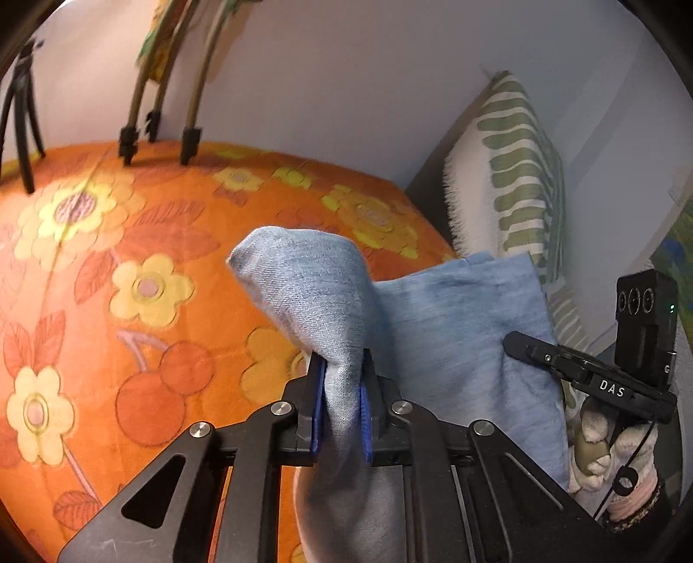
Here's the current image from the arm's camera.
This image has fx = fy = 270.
The estimated depth of the orange bedspread @ (130,269) from the camera is 15.0 centimetres.
Seen from the camera, of pixel (293,456) and pixel (332,453) the further one is pixel (332,453).
Relative to the camera, pixel (368,116) sits at a depth of 39.6 centimetres.
Pixel (356,304) sits 10.7 centimetres from the camera.
Of pixel (345,143) and pixel (205,179), the one nearer the lens is pixel (205,179).
